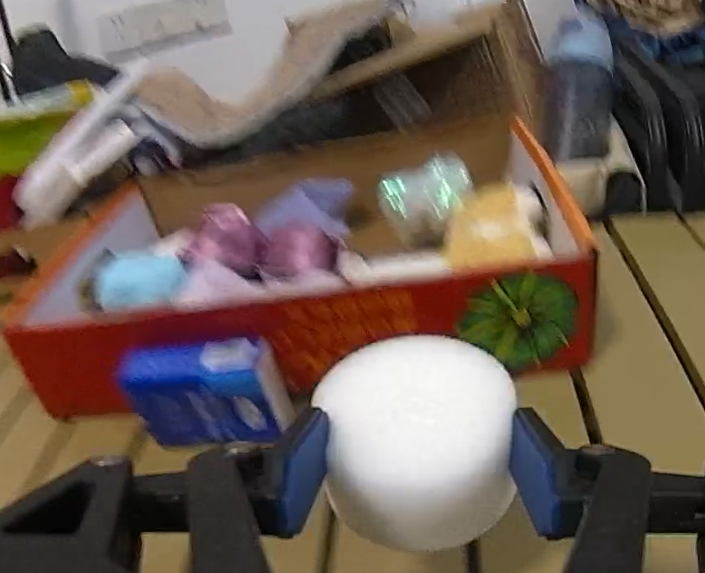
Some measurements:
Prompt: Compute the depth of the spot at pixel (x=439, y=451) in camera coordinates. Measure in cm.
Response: About 12cm.

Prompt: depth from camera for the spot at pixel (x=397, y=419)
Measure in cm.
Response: About 13cm.

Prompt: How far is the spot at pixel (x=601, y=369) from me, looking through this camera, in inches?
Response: About 11in.

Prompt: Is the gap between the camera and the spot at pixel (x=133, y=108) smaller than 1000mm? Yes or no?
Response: Yes.

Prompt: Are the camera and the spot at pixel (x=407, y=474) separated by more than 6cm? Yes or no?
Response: Yes.

